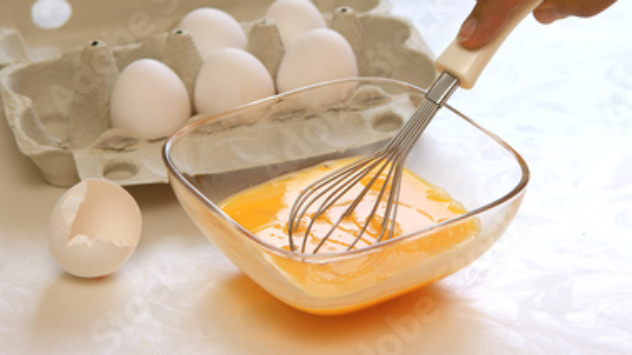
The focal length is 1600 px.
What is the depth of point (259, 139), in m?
0.83
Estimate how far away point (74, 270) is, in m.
0.78
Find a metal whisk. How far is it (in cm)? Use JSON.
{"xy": [402, 142], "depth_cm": 77.0}
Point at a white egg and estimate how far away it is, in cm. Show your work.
Location: (94, 229)
Endpoints: (70, 272), (117, 185)
Size in pixels = √((117 − 70)² + (272 − 185)²) = 99 px
True size ≈ 4.8 cm
Depth = focal length × true size ÷ size in pixels = 1600 × 4.8 ÷ 99 = 77.6 cm
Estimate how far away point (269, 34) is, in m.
0.93
